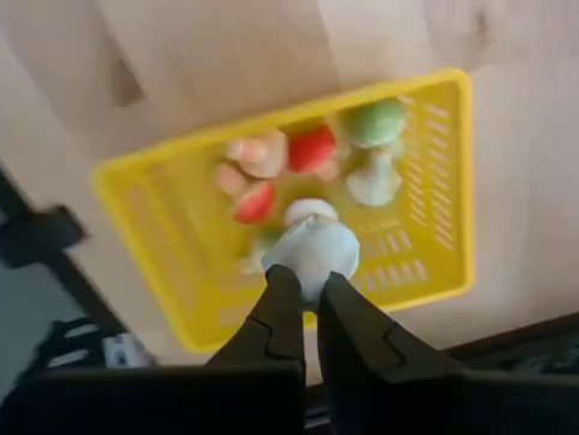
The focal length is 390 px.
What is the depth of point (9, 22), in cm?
17.7
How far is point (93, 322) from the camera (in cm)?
27.1
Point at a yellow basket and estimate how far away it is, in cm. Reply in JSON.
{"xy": [186, 241], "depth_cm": 22.2}
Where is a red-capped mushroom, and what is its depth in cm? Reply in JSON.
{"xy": [311, 145], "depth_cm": 19.4}
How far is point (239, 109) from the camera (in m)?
0.203
